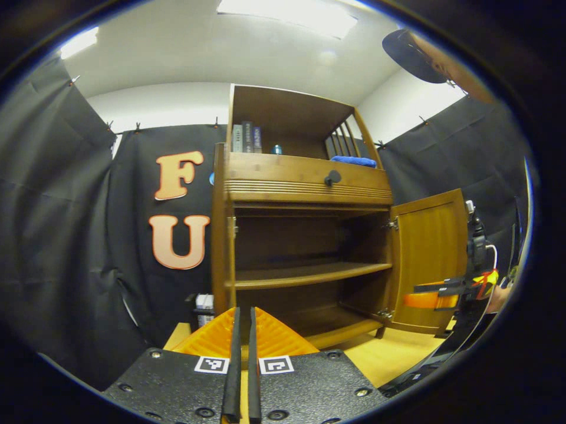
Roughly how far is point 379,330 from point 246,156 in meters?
0.819

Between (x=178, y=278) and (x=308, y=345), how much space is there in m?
0.869

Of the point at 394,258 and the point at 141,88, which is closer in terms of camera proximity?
the point at 394,258

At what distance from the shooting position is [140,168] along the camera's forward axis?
756mm

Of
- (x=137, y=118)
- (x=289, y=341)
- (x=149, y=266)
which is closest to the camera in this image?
(x=289, y=341)

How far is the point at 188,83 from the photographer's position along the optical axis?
138.5 centimetres

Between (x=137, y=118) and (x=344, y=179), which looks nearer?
(x=344, y=179)

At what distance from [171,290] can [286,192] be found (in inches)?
29.89

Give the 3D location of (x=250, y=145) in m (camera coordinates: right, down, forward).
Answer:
(-0.110, -0.281, 0.649)

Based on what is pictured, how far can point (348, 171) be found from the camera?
0.526 m

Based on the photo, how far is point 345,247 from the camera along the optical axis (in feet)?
2.704

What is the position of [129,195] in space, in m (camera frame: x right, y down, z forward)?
(-0.755, -0.100, 0.709)

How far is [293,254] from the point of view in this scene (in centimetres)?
74.6

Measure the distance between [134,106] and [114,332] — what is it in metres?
2.136

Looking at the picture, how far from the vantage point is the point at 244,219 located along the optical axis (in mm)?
702

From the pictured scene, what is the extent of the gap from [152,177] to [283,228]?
0.704 metres

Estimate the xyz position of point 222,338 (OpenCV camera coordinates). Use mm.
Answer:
(-30, 81, 79)

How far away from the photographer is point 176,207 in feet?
2.569

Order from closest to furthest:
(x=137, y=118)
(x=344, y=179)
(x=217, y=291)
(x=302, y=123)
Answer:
(x=217, y=291)
(x=344, y=179)
(x=302, y=123)
(x=137, y=118)

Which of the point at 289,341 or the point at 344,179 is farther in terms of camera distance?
the point at 344,179

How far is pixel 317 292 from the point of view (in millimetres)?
762

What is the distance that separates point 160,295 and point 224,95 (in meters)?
1.982

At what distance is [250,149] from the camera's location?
64.3 centimetres
